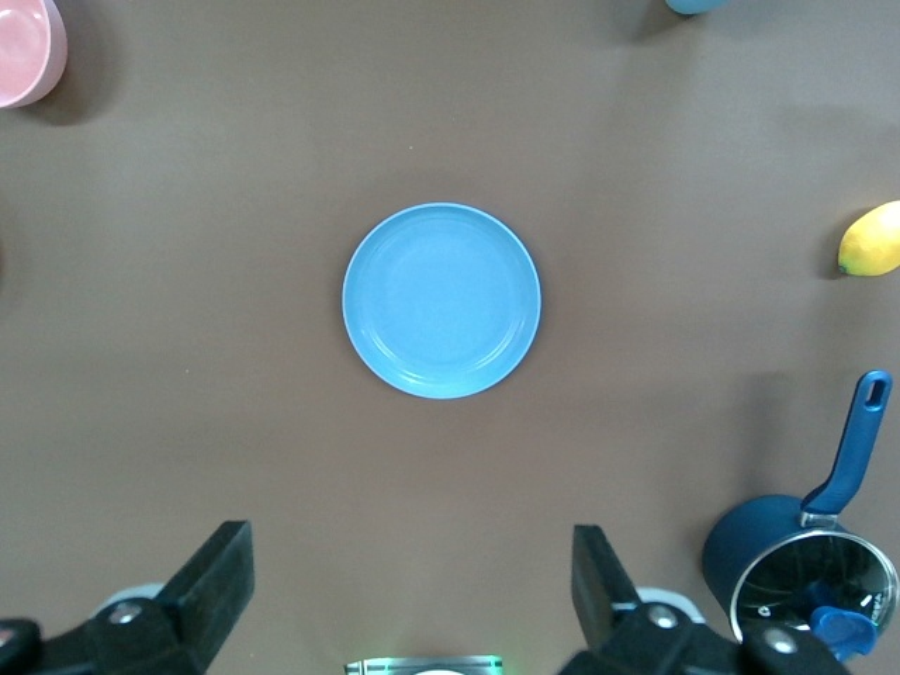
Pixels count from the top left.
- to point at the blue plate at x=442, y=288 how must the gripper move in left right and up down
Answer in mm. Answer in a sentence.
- Slide 3 millimetres right and 65 millimetres up.
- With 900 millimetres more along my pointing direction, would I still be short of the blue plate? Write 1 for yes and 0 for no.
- 0
